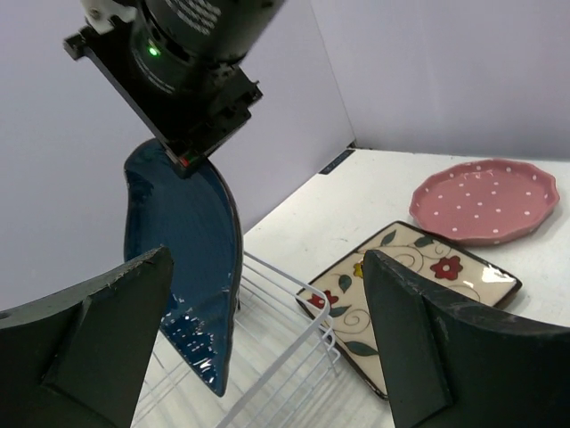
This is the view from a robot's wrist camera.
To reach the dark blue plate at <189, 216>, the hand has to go left.
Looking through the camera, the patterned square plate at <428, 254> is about 488 millimetres away.
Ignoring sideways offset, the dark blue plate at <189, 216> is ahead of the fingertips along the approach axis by 109 millimetres.
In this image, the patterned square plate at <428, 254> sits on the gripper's right.
